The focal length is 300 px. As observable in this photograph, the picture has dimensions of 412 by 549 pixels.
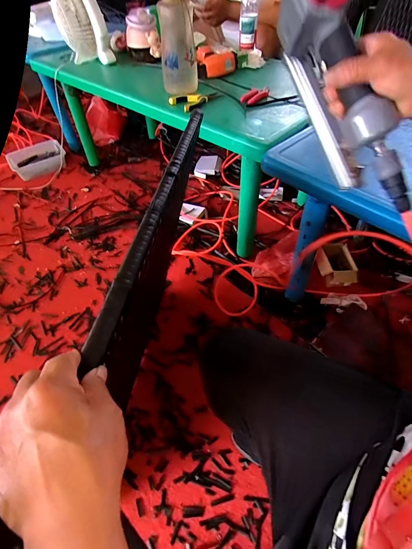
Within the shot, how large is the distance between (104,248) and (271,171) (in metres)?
0.832

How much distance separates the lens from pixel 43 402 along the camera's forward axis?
0.164 metres

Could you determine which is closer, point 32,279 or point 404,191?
point 404,191

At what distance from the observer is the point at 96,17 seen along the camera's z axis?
3.522 feet

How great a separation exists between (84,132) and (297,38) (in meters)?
1.474

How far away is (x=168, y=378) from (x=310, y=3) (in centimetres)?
81.7

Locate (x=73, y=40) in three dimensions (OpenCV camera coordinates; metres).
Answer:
(-0.509, -0.900, 1.138)

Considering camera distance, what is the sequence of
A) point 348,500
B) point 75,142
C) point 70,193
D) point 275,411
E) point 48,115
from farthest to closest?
point 48,115
point 75,142
point 70,193
point 275,411
point 348,500

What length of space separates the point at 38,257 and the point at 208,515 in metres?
1.060

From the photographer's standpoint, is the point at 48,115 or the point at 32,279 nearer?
the point at 32,279

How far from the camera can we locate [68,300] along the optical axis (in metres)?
1.052

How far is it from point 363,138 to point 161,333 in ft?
2.466

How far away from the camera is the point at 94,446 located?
0.165 meters

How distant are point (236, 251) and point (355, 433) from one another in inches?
33.40

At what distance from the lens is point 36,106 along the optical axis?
217.0 cm

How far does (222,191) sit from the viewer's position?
1.413m

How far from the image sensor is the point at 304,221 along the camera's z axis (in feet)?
2.393

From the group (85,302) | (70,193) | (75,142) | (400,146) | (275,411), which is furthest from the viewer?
(75,142)

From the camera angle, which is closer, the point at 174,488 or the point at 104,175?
the point at 174,488

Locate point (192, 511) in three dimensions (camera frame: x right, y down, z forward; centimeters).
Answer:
(-2.9, 51.8, 64.6)

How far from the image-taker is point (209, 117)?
0.795m

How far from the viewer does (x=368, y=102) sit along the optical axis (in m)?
0.317

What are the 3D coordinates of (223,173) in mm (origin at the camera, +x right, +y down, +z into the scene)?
(93, -529, 1558)
